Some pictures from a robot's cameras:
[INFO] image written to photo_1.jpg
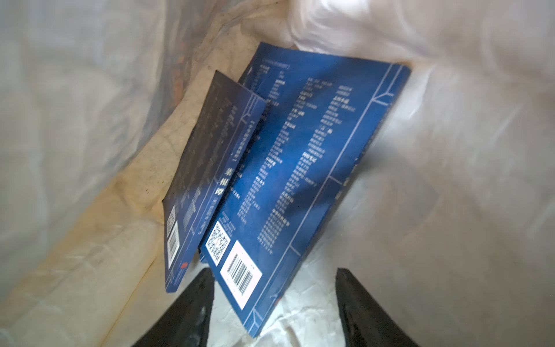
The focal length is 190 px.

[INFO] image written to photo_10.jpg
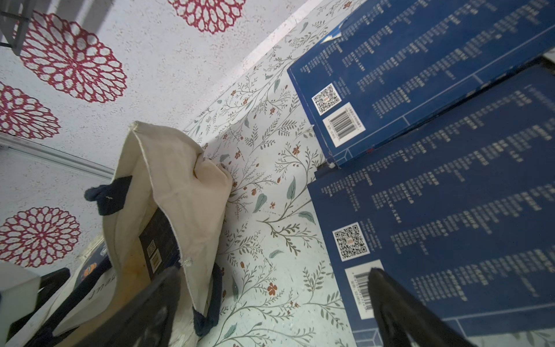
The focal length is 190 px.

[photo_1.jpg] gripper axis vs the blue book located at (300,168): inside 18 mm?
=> no
